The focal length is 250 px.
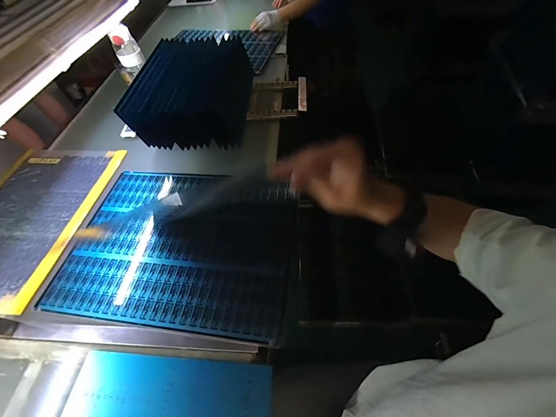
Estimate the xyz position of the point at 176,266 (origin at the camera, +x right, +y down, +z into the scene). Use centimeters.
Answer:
(-21.9, 12.6, 54.7)

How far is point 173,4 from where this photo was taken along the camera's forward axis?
145.4 centimetres

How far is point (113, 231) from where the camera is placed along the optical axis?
2.019ft

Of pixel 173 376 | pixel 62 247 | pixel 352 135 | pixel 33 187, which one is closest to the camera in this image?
pixel 173 376

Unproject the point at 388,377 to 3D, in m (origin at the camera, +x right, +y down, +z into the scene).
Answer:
(0.195, 0.297, 0.443)

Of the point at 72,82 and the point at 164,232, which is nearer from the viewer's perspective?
the point at 164,232

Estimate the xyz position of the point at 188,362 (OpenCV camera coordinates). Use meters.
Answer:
(-0.157, 0.271, 0.442)

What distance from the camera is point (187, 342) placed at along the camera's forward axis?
0.46 metres

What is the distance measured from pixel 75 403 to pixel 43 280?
276 mm

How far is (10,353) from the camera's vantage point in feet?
1.56

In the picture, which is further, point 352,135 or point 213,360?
point 352,135

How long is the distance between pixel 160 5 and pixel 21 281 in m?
1.59

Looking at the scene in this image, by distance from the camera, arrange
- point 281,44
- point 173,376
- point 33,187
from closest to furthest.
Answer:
point 173,376, point 33,187, point 281,44

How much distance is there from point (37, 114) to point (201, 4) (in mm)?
1122

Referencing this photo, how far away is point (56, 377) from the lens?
17.72 inches

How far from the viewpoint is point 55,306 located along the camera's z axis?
20.34 inches

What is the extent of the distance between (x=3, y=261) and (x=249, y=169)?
2.072 feet

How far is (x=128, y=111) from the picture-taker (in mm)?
665

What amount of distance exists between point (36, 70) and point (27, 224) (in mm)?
380

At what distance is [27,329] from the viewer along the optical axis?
1.636ft

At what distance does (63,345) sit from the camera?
47.8 centimetres

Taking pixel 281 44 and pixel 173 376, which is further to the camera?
pixel 281 44

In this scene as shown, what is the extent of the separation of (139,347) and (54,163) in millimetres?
672
